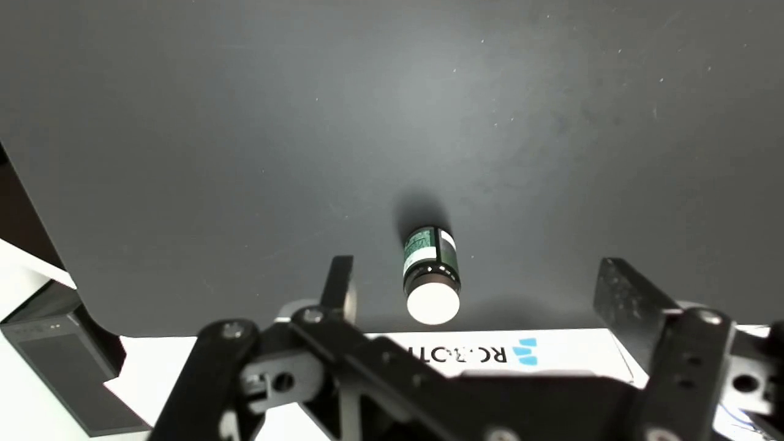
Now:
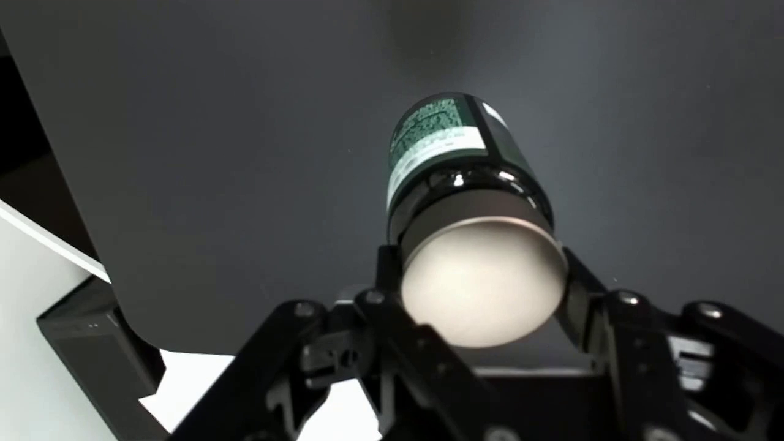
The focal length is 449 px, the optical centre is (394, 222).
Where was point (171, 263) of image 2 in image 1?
[125, 264]
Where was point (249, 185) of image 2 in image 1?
[186, 199]
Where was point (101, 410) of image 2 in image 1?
[67, 404]
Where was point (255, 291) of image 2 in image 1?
[198, 283]
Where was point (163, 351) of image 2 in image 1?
[123, 338]
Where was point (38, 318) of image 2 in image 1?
[0, 323]
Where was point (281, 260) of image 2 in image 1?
[217, 256]
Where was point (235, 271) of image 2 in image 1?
[180, 267]
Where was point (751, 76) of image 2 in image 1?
[540, 112]
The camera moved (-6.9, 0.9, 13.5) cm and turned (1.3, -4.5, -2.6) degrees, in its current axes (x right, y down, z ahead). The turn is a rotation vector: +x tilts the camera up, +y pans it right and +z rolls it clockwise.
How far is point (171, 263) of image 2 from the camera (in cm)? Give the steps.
Match in image 1: (125, 264)
Lens distortion: small
With the camera's turn undone = (125, 264) rotated by (-1.3, 4.5, 2.6) degrees = (169, 261)
Disparity in x = 169 - 171 = -2 px, too small to triangulate
Estimated depth ≈ 50.0 cm
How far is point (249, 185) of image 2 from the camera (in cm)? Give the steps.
Match in image 1: (186, 199)
Lens distortion: small
With the camera's turn undone = (186, 199) rotated by (-1.3, 4.5, 2.6) degrees = (229, 201)
Disparity in x = 229 - 249 = -20 px
Pixels from centre = 229 - 394 = -165 px
Depth = (focal length × move right - pixels from centre × move ahead) / disparity = (449 × (-6.9) - (-165) × 13.5) / (-20) = (-3098.1 - (-2227.5)) / (-20) = -870.6 / (-20) = 43.5 cm
